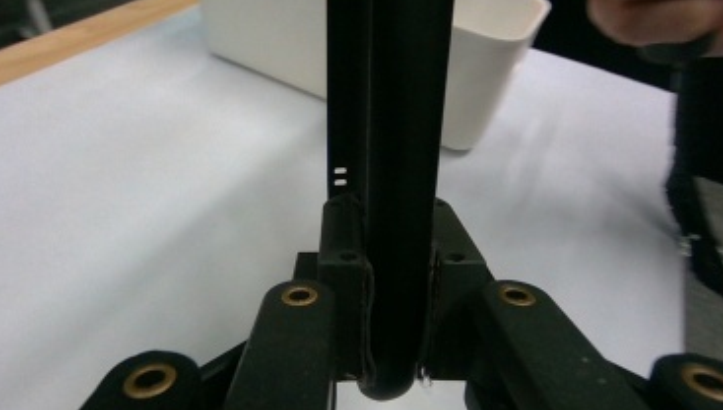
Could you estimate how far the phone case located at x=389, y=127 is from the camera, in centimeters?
about 7.0 cm

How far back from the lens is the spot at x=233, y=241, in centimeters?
about 24.8 cm

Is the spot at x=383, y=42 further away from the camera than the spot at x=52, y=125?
no

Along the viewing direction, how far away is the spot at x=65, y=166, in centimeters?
about 27.4 cm

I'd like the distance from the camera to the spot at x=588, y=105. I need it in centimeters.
about 40.9 cm

